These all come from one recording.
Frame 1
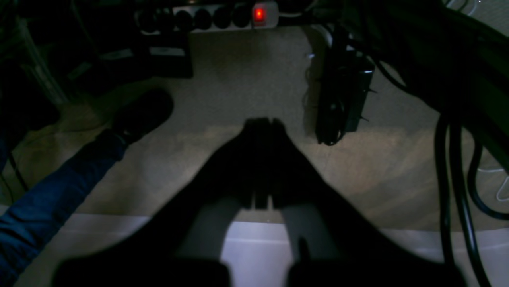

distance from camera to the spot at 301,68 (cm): 60.9
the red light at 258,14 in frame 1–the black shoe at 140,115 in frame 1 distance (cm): 45.7
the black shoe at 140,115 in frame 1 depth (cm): 65.5
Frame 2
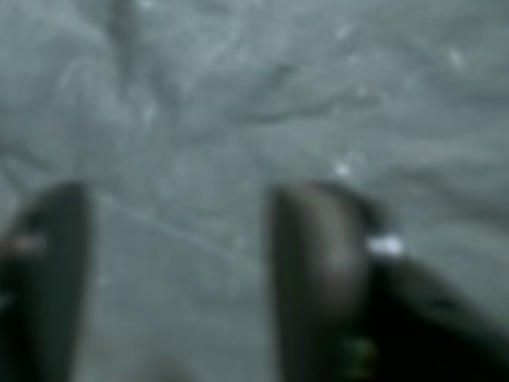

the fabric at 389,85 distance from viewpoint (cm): 19.7
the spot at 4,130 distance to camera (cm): 17.1
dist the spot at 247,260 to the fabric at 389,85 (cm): 7.6
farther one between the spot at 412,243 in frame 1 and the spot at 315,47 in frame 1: spot at 412,243 in frame 1
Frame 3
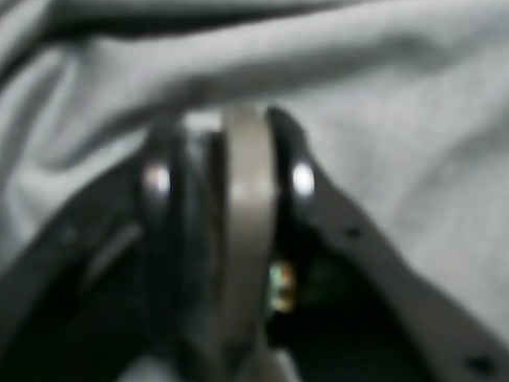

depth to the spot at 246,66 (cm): 11.5
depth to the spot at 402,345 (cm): 6.8
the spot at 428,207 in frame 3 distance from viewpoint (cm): 12.9
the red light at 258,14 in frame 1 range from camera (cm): 43.5
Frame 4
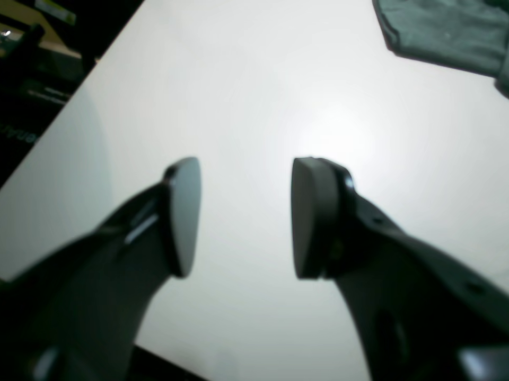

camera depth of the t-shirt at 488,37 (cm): 29.9
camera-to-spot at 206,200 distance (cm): 24.9
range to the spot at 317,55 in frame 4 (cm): 31.1
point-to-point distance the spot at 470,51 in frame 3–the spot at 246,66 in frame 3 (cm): 5.1
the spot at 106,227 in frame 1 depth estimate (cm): 110.3
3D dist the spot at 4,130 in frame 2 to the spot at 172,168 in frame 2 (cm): 5.5
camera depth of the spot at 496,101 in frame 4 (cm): 27.1
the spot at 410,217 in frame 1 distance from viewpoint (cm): 109.0
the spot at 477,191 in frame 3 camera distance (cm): 13.4
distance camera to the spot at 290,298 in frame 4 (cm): 21.0
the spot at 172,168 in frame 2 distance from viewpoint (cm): 17.9
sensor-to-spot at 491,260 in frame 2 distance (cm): 19.5
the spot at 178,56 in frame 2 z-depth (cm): 18.3
